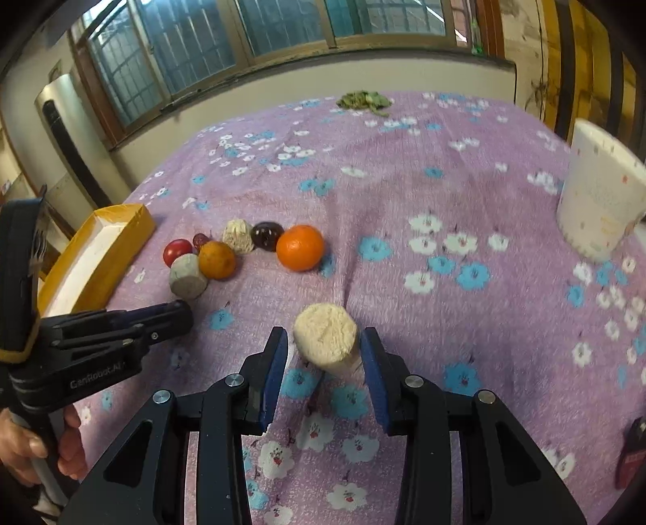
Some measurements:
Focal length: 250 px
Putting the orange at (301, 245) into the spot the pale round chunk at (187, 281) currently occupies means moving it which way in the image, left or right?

left

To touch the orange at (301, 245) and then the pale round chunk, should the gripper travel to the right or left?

left

